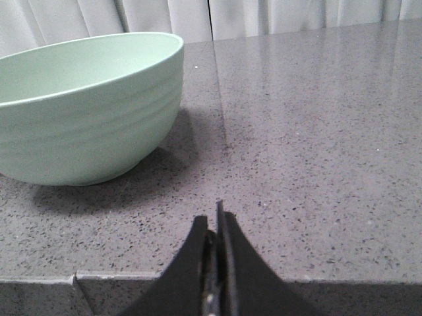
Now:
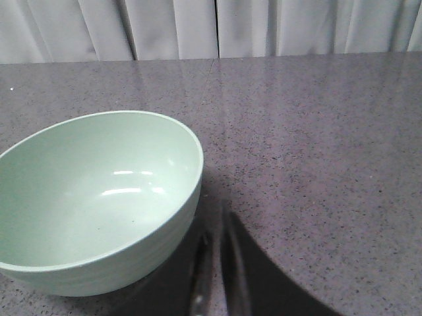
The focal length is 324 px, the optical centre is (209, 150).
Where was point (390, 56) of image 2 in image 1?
[383, 25]
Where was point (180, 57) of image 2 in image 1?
hidden
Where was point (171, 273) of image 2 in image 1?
on the gripper
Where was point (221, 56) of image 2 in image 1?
[215, 39]
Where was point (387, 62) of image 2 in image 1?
[380, 29]
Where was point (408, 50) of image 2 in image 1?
[400, 18]
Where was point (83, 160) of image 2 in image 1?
[66, 92]
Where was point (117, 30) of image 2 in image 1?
[113, 19]
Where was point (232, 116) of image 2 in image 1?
[225, 75]
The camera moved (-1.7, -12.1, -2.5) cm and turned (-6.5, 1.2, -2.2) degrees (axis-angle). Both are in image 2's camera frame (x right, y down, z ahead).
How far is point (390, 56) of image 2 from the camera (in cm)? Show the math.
Same point in image 1: (383, 25)
Lens distortion: small
Corrected for the turn = (383, 25) rotated by (6.5, -1.2, 2.2) degrees = (388, -11)
Shift in y = -11 - 56 = -67 px
Pixels from centre = -11 - 150 = -161 px
Depth = (focal length * move down - pixels from centre * move ahead) / shift = (324 * (-12.1) - (-161) * (-2.5)) / (-67) = (-3920.4 - 402.5) / (-67) = -4322.9 / (-67) = 64.5 cm
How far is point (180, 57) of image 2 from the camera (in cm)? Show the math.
Same point in image 1: hidden, so can't triangulate
Depth ≈ 74.4 cm
